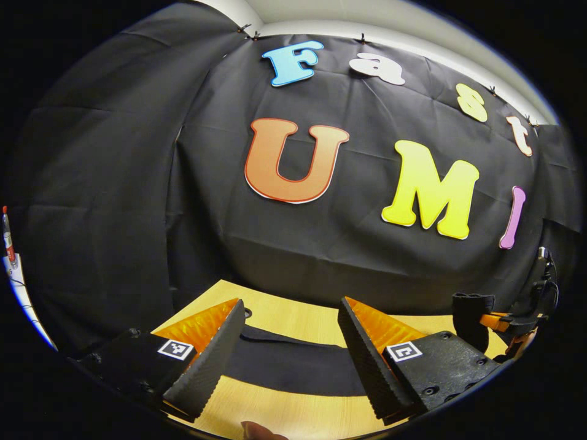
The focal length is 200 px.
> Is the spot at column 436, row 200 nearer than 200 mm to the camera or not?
no
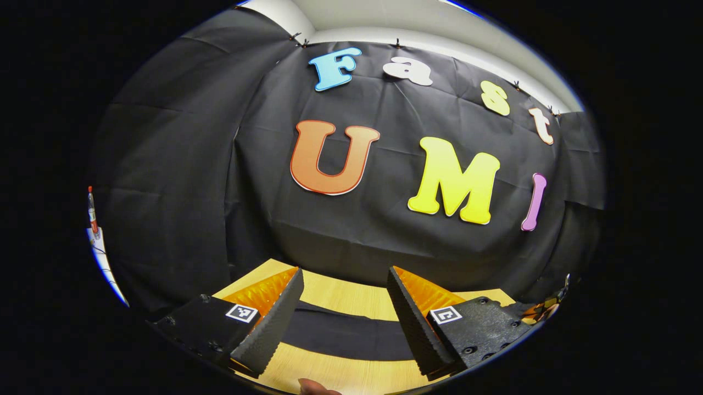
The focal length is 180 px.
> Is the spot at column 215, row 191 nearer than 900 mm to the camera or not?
yes
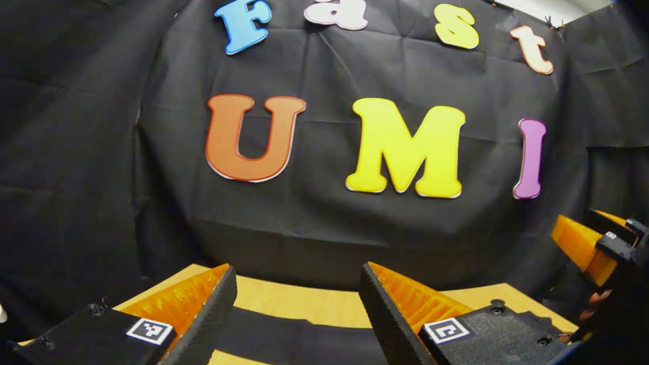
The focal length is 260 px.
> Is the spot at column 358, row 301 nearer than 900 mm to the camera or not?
yes
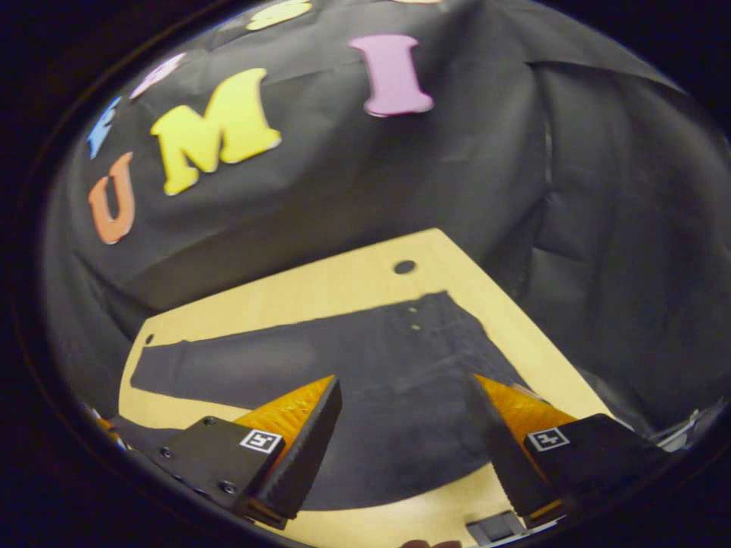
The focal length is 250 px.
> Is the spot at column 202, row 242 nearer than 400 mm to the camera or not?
no
